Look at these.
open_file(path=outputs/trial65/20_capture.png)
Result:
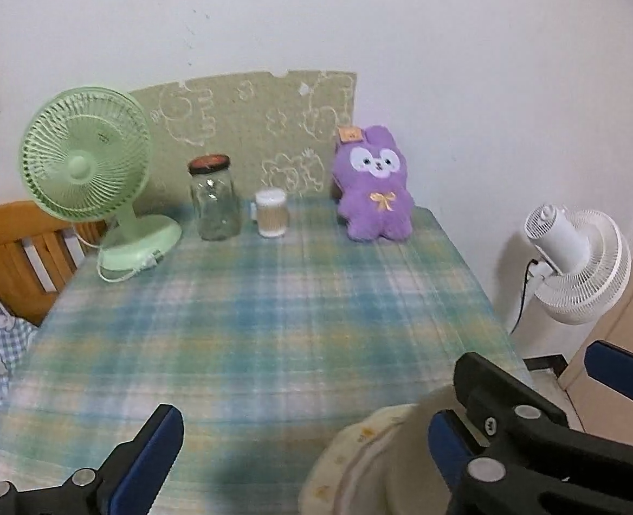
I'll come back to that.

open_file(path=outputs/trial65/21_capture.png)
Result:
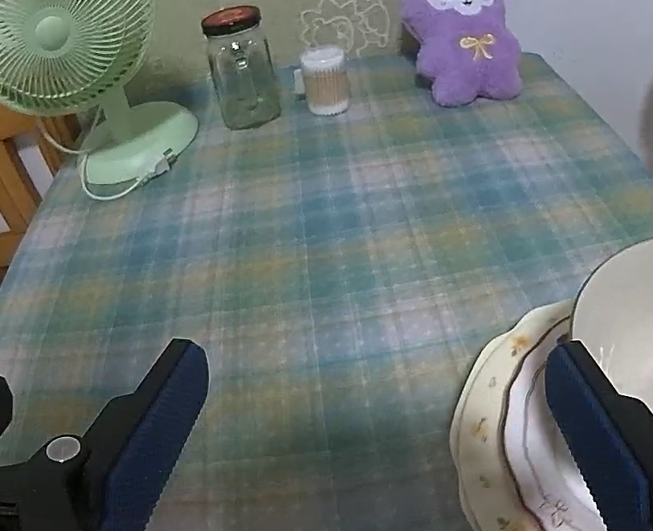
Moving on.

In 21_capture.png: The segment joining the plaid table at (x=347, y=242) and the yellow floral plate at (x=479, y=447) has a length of 22.8 cm.
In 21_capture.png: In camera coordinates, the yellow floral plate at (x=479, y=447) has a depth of 24.5 cm.
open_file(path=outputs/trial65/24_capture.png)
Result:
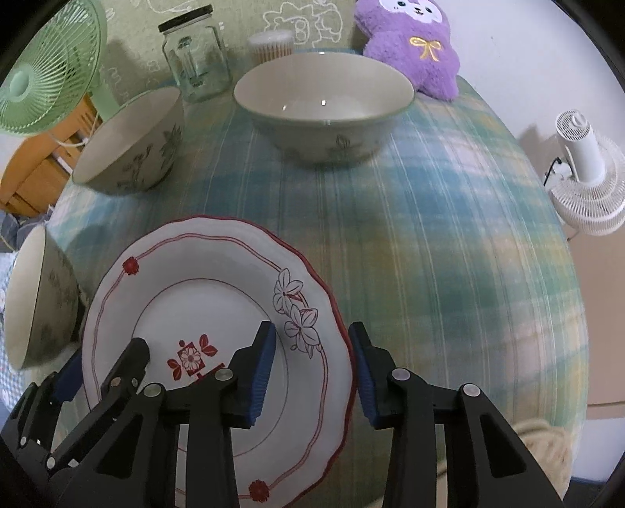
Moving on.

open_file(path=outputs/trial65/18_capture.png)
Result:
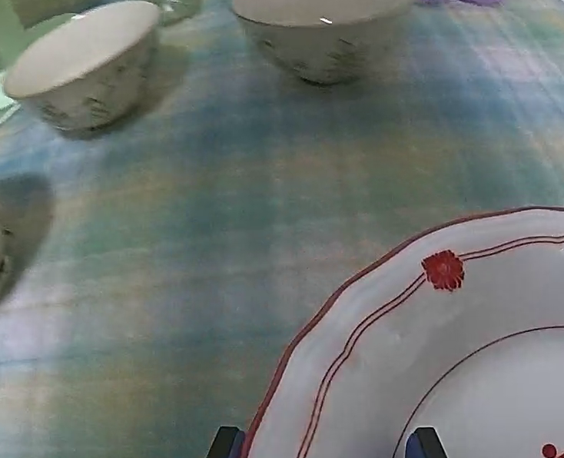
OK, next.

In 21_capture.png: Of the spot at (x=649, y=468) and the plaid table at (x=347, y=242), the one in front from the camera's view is the spot at (x=649, y=468).
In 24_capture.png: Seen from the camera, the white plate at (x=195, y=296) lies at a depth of 13.3 cm.
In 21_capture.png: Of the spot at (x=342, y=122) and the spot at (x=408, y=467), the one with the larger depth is the spot at (x=342, y=122).
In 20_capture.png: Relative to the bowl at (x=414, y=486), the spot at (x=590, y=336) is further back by 83.2 cm.
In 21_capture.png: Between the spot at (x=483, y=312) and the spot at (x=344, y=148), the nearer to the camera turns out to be the spot at (x=483, y=312).
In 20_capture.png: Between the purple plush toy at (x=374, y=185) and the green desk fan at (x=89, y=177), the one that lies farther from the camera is the purple plush toy.
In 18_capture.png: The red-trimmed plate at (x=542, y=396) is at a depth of 11.6 cm.
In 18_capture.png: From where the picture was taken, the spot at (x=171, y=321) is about 22.4 cm away.
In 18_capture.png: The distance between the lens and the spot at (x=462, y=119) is 28.8 cm.
